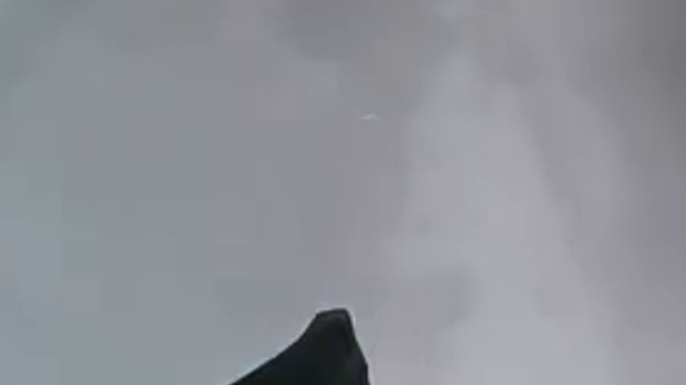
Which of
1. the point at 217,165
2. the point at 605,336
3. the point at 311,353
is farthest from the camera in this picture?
the point at 217,165

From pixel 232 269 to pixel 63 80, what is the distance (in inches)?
5.71

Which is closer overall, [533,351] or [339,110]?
[533,351]

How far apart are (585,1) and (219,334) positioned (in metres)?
0.247

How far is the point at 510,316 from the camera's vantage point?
0.301 m

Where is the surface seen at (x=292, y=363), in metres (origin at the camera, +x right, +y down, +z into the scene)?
(-0.005, 0.019, 0.090)

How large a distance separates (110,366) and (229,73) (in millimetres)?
153

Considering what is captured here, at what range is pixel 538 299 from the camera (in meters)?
0.303

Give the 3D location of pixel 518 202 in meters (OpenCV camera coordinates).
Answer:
(0.075, 0.004, 0.333)

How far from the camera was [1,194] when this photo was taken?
37.3cm

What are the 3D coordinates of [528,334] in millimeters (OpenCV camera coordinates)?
(70, 54, 295)

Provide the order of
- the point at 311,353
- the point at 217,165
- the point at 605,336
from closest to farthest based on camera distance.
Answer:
1. the point at 311,353
2. the point at 605,336
3. the point at 217,165

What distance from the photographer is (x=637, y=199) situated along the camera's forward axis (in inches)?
12.80

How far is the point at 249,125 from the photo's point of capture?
0.380 meters

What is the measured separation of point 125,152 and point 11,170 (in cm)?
4.8

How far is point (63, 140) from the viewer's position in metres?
0.389

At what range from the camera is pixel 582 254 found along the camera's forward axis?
313 millimetres

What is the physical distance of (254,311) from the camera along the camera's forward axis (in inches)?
12.55

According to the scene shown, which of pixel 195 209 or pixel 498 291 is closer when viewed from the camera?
pixel 498 291

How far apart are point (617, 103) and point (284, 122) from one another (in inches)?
6.08

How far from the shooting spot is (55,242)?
0.353 metres

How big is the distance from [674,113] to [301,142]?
0.171 metres

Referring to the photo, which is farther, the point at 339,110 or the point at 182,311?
the point at 339,110
